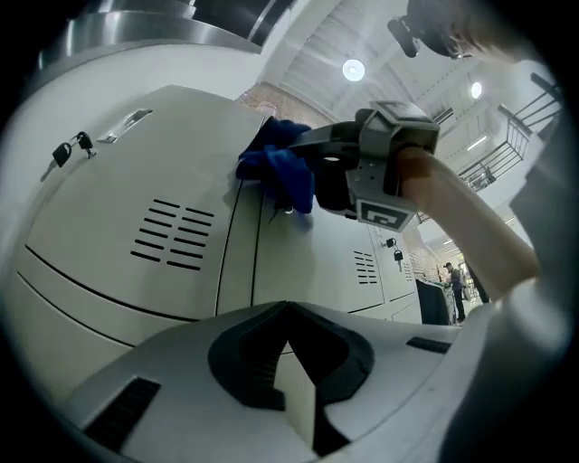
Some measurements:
* **measured depth of the spot at (265,318):** 7.7 centimetres
* **the blue wad at (276,167) ↔ the spot at (229,256) distance:** 10.0 centimetres
* **farther from viewpoint the blue wad at (276,167) vs the spot at (233,129):** the spot at (233,129)
* **depth to the spot at (229,285):** 11.0 centimetres
* **the spot at (401,235) distance to camera:** 44.6 centimetres
* **the spot at (235,109) distance to camera:** 22.8 centimetres
* **the spot at (229,256) depth:** 12.0 centimetres
